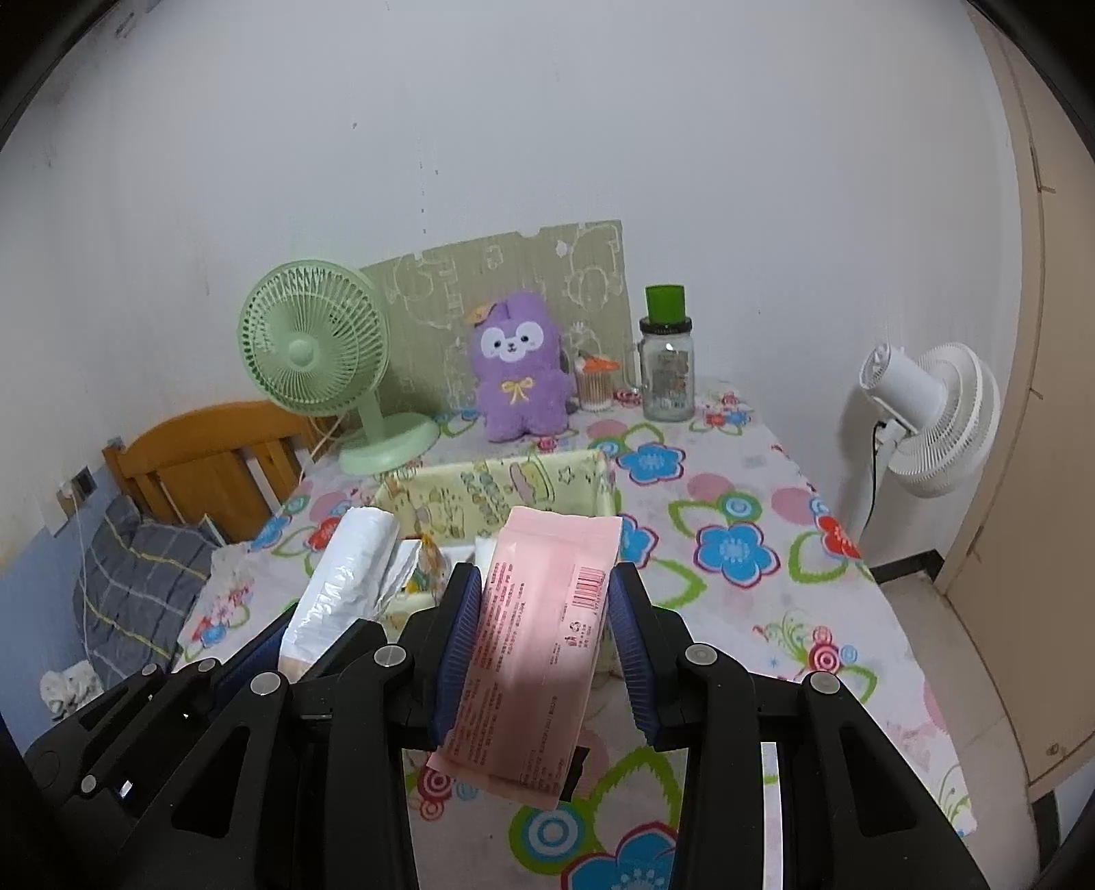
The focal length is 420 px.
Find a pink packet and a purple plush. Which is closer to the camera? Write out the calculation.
Pink packet: pixel (511, 740), depth ~ 9.6 cm
Purple plush: pixel (522, 391), depth ~ 56.6 cm
Depths: 9.6 < 56.6
Answer: pink packet
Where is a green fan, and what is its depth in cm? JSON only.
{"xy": [313, 328], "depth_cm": 42.7}
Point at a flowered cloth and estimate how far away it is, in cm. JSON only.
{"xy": [731, 542], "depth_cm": 36.1}
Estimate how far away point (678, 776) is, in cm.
20.0
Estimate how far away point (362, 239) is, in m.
0.57
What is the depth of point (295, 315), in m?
0.42
